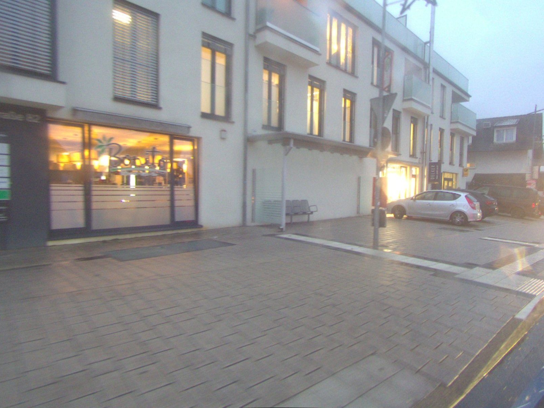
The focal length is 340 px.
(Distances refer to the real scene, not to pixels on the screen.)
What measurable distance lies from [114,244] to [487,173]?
1576 inches

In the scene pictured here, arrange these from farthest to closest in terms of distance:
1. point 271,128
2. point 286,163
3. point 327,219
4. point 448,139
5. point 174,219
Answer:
point 448,139
point 327,219
point 271,128
point 286,163
point 174,219

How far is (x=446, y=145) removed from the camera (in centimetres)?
2490

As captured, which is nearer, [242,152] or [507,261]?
[507,261]

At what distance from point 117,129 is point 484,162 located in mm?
39788

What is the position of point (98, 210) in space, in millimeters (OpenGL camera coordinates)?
(-4300, -153, -8500)

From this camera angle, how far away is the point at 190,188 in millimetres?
10360

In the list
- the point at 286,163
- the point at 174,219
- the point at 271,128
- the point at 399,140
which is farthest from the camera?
the point at 399,140

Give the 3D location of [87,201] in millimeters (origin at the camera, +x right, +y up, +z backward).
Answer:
(-4450, 51, -8306)

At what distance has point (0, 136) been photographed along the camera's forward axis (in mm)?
6894

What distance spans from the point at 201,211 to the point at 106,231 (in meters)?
2.73

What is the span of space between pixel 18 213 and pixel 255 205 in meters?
6.53

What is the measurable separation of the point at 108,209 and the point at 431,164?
20730 mm

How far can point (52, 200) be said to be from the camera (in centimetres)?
789

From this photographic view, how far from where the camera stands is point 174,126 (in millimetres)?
9345

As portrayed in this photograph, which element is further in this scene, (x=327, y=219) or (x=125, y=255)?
(x=327, y=219)

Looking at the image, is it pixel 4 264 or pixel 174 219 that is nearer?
pixel 4 264

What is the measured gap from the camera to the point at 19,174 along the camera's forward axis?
284 inches

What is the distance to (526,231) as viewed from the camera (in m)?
13.4

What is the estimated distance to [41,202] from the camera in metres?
7.53

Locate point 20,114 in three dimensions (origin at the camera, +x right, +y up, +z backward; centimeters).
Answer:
(-524, 181, -718)

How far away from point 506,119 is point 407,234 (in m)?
36.9

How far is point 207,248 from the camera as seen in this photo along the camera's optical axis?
7578 millimetres
